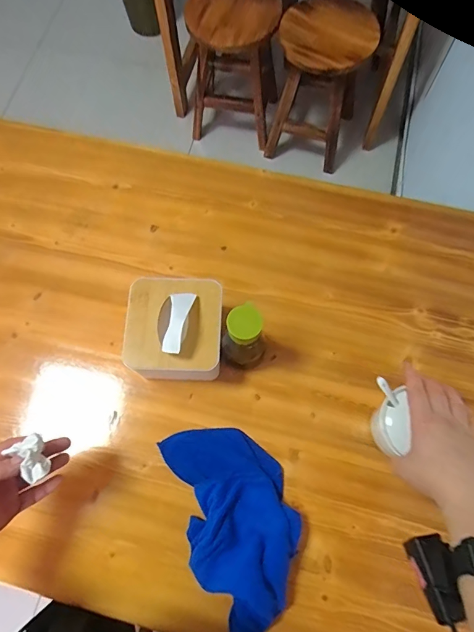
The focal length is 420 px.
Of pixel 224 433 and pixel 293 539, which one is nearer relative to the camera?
pixel 293 539

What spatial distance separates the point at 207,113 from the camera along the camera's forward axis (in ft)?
5.33

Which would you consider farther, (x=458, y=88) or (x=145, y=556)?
(x=458, y=88)

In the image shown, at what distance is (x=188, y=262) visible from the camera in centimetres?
66.3

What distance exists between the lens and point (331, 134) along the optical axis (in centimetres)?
138.2

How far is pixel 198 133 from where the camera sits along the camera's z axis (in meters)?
1.58

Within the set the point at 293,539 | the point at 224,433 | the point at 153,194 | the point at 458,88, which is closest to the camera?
the point at 293,539

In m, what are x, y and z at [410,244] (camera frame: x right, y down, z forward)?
(0.270, -0.112, 0.658)

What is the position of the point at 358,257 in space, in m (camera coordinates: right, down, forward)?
(0.189, -0.090, 0.653)

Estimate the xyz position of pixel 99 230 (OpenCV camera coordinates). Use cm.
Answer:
(-22.5, -14.0, 68.2)

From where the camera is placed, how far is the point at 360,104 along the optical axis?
164.6 cm

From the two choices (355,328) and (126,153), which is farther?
(126,153)

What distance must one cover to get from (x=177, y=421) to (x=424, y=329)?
38.4cm

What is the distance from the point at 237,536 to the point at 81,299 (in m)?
0.41

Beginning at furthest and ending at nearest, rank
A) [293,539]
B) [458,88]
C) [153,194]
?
[458,88], [153,194], [293,539]

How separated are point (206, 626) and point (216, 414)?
25.8 cm

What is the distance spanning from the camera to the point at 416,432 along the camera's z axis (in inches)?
18.10

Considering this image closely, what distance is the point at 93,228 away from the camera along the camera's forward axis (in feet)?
2.24

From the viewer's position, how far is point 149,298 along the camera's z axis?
55.4 cm

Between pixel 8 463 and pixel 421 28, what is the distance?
175.5 centimetres

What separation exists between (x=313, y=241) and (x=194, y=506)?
0.43 m

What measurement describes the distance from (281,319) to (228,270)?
4.47 inches

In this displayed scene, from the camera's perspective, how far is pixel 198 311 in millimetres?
546
